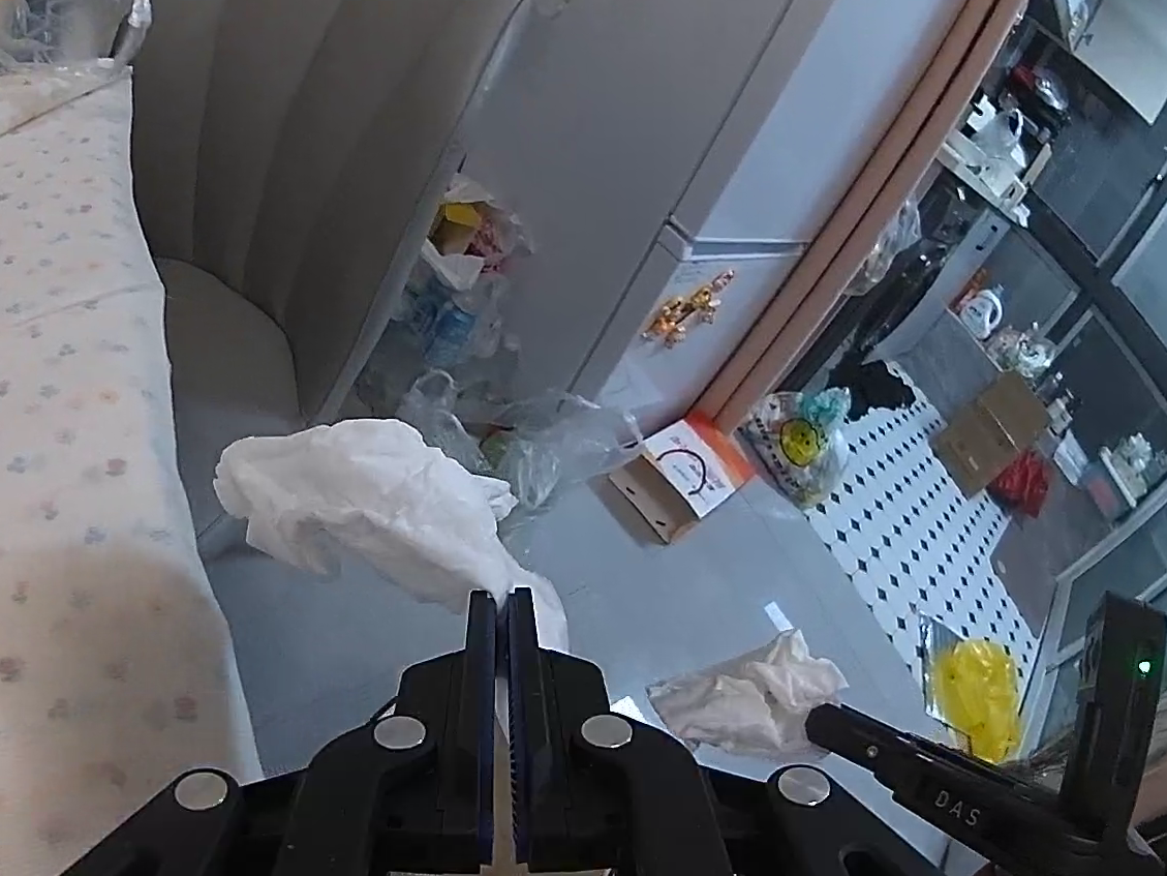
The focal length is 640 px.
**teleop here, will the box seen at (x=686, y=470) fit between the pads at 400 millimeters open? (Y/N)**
Y.

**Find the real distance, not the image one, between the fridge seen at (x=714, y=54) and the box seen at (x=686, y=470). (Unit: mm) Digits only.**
809

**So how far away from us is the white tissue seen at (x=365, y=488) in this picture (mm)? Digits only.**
140

